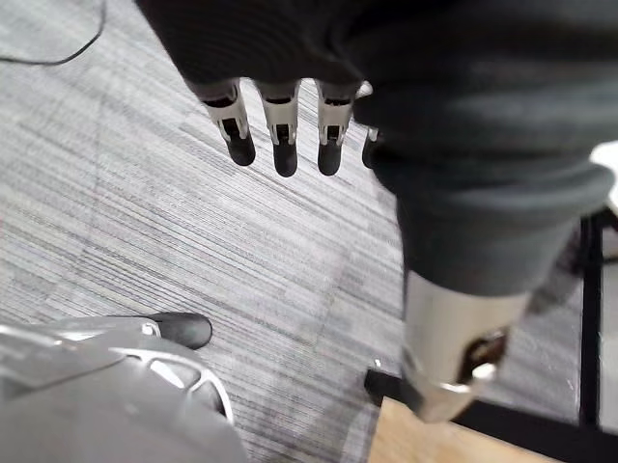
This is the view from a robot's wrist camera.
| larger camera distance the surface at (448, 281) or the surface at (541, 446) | surface at (541, 446) |
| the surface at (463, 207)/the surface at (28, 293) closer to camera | surface at (463, 207) |
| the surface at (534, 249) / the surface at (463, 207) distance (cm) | 2 |
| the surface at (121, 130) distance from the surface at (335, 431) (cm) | 72 |
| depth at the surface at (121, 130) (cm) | 58 |
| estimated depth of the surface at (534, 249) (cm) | 7 |
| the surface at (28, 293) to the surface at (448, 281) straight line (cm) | 64 |
